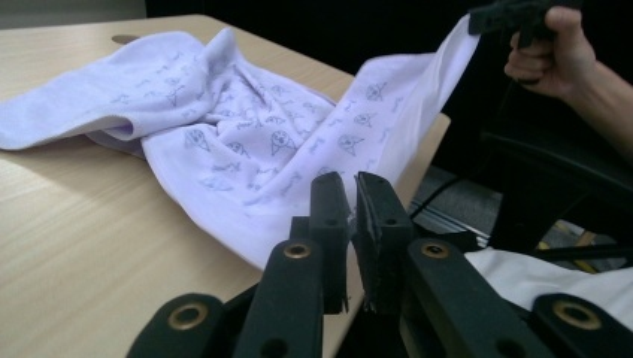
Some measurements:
The real-world distance between the surface at (91,123) and the surface at (259,130) is approximately 5.8 inches.
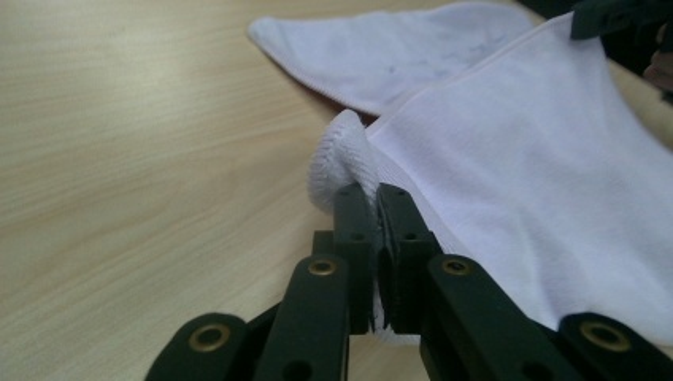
The real-world distance between the surface at (326,146) and the surface at (423,165) is approximately 3.5 inches.
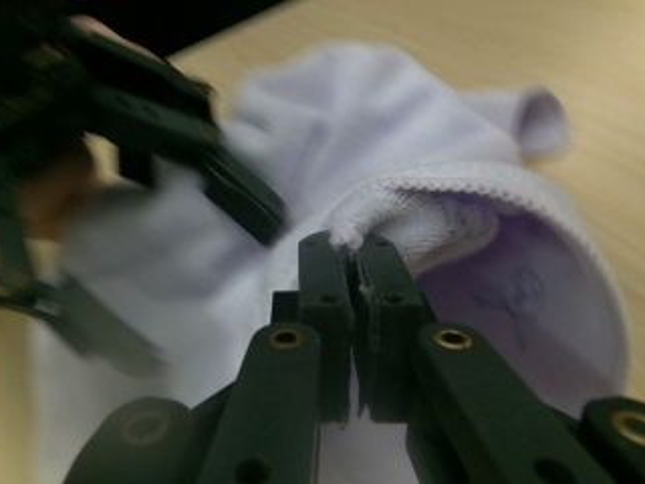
The real-world distance between the surface at (512,67) and the surface at (51,103) is approximately 11.2 inches.
